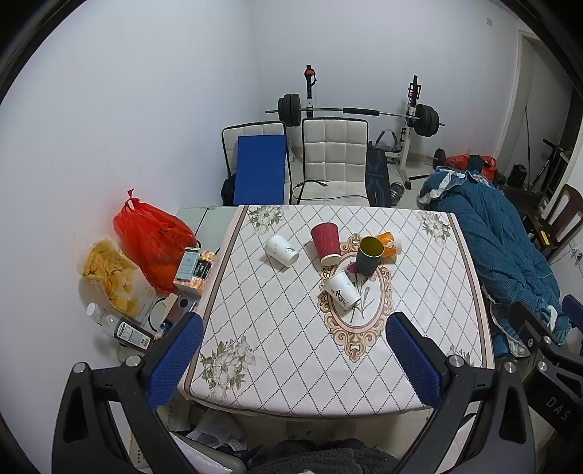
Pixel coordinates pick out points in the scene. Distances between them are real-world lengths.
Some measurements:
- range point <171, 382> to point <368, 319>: 22 inches
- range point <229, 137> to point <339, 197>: 31 inches
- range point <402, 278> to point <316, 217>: 14 inches
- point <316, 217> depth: 31 inches
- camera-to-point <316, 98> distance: 72 inches
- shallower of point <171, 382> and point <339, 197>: Point <171, 382>
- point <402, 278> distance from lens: 24 inches
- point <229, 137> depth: 48 inches
